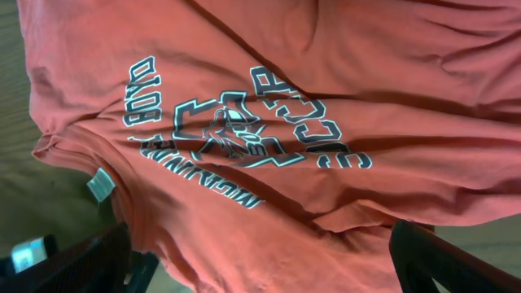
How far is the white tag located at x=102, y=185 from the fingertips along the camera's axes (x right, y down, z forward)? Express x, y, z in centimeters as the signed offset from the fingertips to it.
(-20.6, 1.9, 25.3)
